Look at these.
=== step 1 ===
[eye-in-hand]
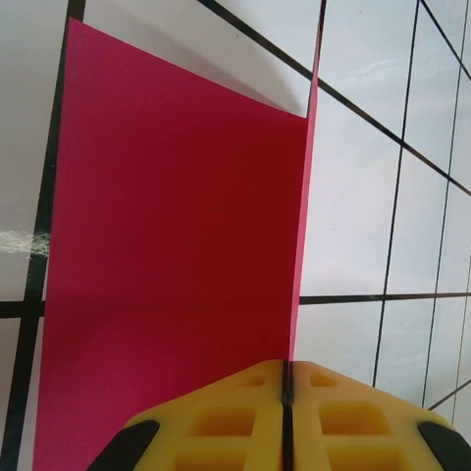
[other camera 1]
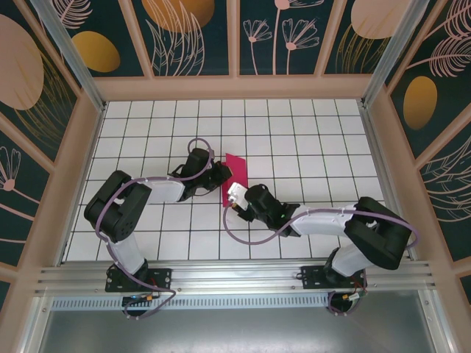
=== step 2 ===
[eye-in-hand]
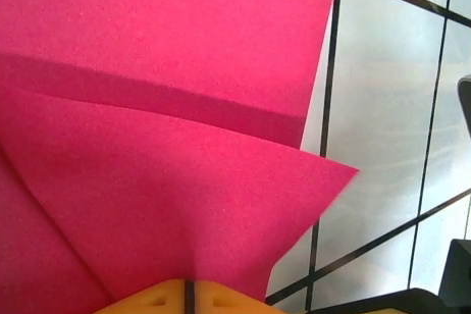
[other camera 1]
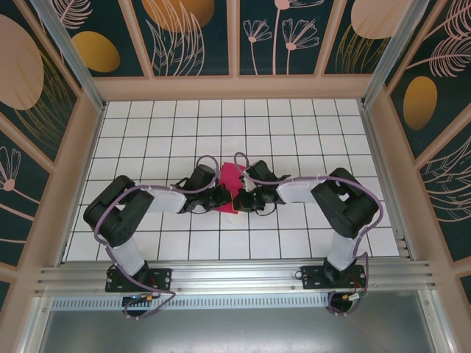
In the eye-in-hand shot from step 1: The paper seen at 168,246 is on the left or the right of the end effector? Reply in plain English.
I'd say left.
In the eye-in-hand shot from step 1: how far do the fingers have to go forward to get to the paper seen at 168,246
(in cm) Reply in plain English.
3.9cm in the pointing direction.
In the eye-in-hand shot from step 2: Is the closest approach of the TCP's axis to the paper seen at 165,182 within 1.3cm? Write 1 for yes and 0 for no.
0
